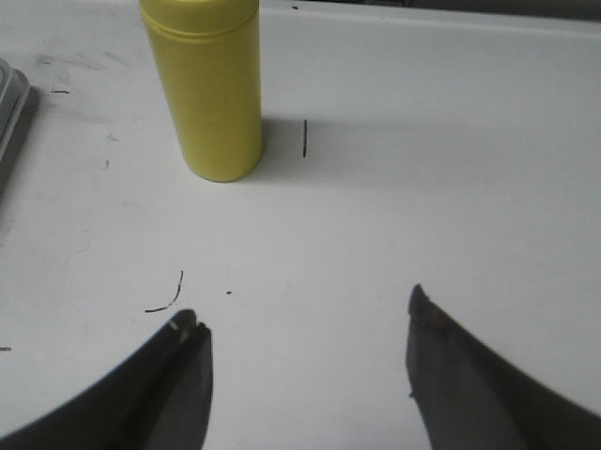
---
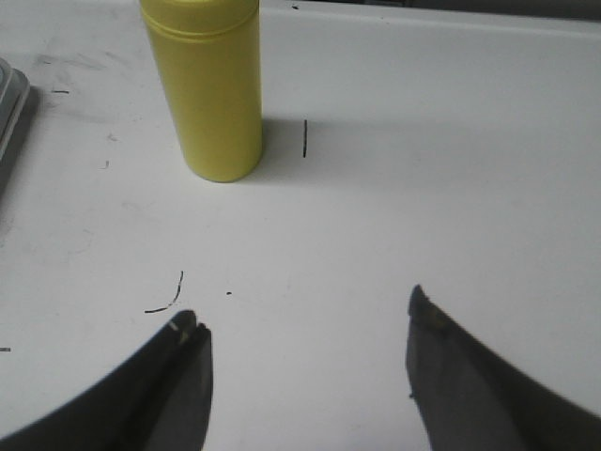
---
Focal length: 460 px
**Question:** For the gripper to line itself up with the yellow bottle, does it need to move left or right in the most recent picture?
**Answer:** Left.

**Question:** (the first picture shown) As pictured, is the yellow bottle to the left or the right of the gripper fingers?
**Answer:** Left.

